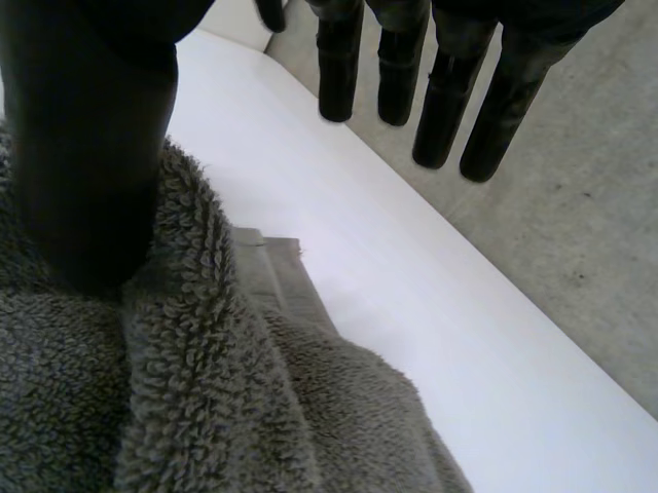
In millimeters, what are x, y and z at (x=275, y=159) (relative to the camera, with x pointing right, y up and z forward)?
(-62, 103, 501)

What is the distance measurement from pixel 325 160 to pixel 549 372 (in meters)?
0.399

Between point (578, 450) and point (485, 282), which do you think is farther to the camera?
point (485, 282)

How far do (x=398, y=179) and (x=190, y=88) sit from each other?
1.239 feet

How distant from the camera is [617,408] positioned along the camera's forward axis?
504 mm

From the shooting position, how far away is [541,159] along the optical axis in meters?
0.605

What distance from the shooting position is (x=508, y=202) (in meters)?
0.641

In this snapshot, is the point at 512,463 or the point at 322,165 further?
the point at 322,165

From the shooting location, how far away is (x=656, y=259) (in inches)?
20.89

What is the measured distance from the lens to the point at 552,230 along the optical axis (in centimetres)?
60.5

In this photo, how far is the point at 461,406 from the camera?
0.335m

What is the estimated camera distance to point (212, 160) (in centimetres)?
41.2

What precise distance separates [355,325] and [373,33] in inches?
24.90

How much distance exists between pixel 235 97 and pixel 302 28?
37.2 centimetres

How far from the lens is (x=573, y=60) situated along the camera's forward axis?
56.9 centimetres

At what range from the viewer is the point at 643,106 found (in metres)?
0.525

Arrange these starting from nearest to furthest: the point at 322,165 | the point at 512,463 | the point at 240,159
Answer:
the point at 512,463, the point at 240,159, the point at 322,165

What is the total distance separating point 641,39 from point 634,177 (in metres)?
0.176

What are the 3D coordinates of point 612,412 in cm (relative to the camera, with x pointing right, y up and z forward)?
(34.8, -20.6, 48.7)

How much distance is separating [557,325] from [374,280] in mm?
372

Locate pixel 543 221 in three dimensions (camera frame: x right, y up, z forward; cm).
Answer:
(33.1, 3.3, 61.2)

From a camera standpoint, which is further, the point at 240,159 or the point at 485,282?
the point at 485,282

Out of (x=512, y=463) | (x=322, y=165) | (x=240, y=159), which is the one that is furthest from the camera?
(x=322, y=165)
